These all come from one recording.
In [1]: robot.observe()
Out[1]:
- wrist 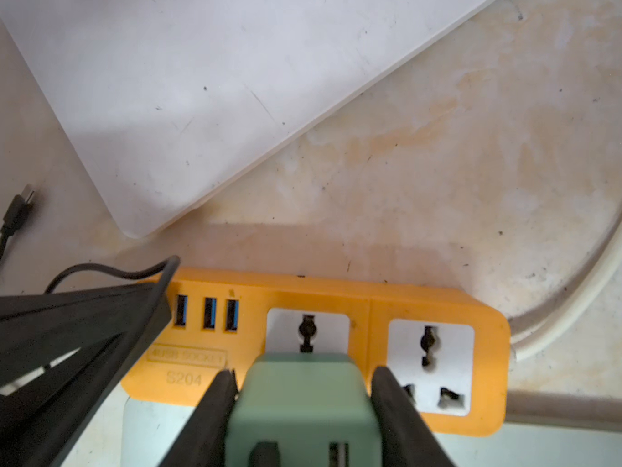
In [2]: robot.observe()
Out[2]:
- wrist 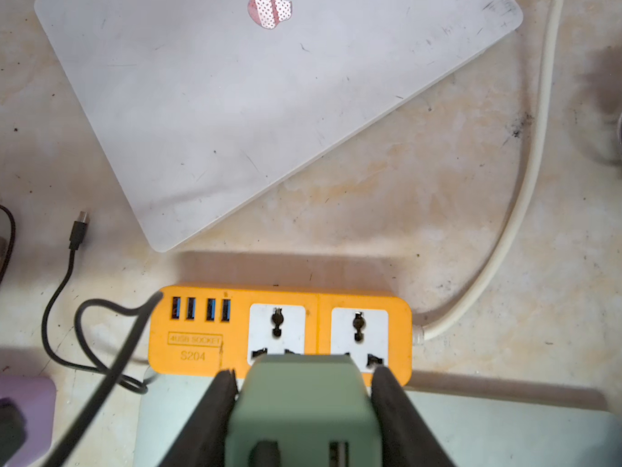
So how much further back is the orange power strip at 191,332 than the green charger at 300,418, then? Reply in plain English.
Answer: The extra depth of the orange power strip at 191,332 over the green charger at 300,418 is 110 mm.
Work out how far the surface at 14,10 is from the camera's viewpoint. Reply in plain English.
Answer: The depth of the surface at 14,10 is 238 mm.
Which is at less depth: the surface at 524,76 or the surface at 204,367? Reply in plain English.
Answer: Looking at the surface at 524,76 and the surface at 204,367, the camera sits closer to the surface at 204,367.
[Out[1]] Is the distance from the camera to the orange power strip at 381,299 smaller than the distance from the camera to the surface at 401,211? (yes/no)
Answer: yes
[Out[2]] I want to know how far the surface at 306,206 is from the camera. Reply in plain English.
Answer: The camera sees the surface at 306,206 at a depth of 224 mm.
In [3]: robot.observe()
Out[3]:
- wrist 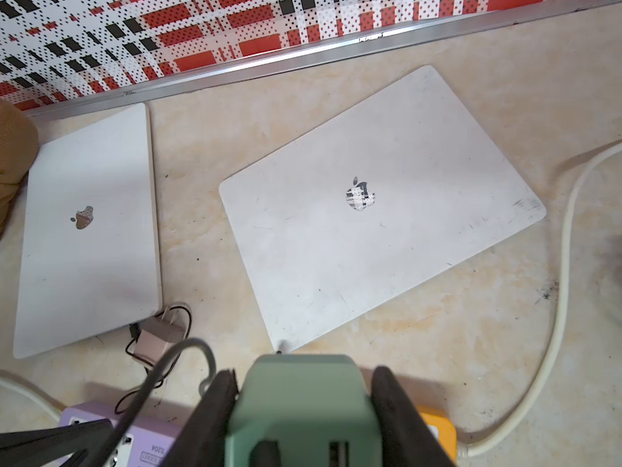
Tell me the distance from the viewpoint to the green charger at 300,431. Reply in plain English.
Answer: The green charger at 300,431 has a depth from the camera of 73 mm.
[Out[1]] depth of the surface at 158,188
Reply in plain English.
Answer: The camera sees the surface at 158,188 at a depth of 145 mm.
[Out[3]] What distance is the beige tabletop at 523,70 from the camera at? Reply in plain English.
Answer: The distance from the camera to the beige tabletop at 523,70 is 382 mm.
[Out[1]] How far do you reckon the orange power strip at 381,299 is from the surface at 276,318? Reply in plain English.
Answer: The distance separating the orange power strip at 381,299 and the surface at 276,318 is roughly 44 mm.
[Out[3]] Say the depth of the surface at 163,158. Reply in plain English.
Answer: The z-distance from the camera to the surface at 163,158 is 444 mm.
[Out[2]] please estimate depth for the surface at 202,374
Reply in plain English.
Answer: The distance between the lens and the surface at 202,374 is 185 mm.
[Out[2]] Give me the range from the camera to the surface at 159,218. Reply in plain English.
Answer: The z-distance from the camera to the surface at 159,218 is 211 mm.
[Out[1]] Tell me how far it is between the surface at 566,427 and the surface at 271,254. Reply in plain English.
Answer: The Euclidean distance from the surface at 566,427 to the surface at 271,254 measures 155 mm.
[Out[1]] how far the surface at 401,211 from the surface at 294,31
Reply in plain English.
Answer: Between the surface at 401,211 and the surface at 294,31, the distance is 97 mm.
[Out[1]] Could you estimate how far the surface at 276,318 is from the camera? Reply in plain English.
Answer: Along the camera's viewing axis, the surface at 276,318 is 129 mm out.
